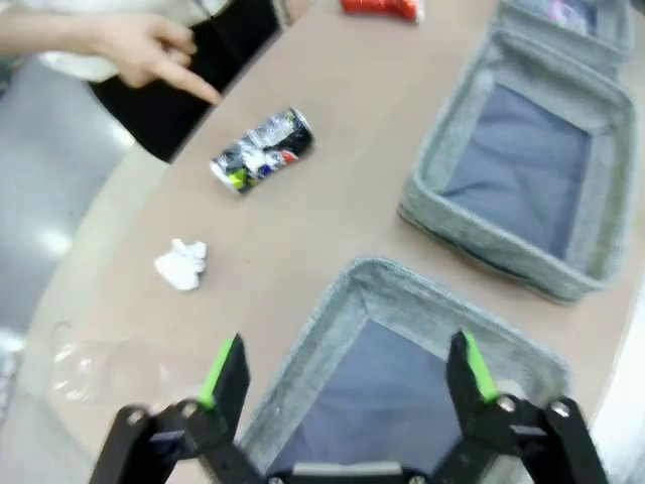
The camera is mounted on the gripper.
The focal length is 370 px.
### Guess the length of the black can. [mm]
113

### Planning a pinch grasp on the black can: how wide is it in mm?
53

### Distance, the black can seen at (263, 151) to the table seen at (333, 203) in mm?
96

